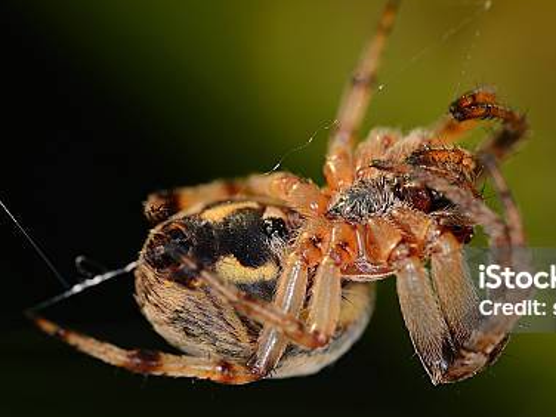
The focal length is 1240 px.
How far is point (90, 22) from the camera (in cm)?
4.2
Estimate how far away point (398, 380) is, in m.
0.04
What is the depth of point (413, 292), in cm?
3.5
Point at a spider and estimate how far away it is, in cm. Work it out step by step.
Location: (326, 249)
Opposite edges: (77, 346), (525, 129)
Size in pixels = √((525 - 77)² + (346 - 129)²) = 498 px
True size ≈ 1.4 cm
Depth = focal length · true size / size in pixels = 1240 · 1.4 / 498 = 3.5 cm
